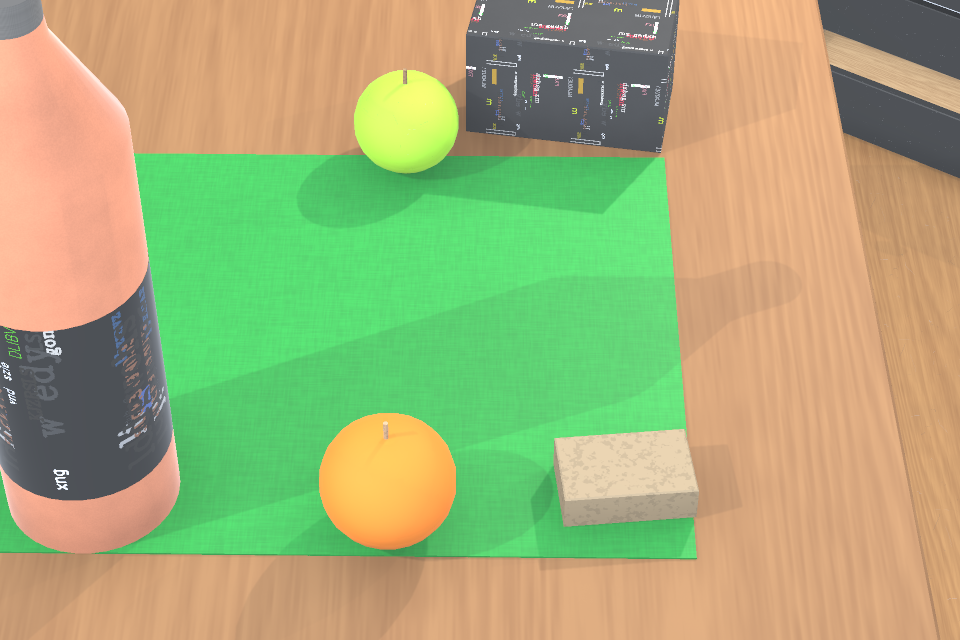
Q1. What's the depth of the point at 173,362 in this frame? Measure in centimetres. Number only.
A1. 116.3

Q2. Figure out whether the box at pixel 572,70 or the point at 398,424 is nearer the camera.
A2. point at 398,424

Q3. Is the point at 599,240 less than 200 cm out from the lens? True or false?
A3. true

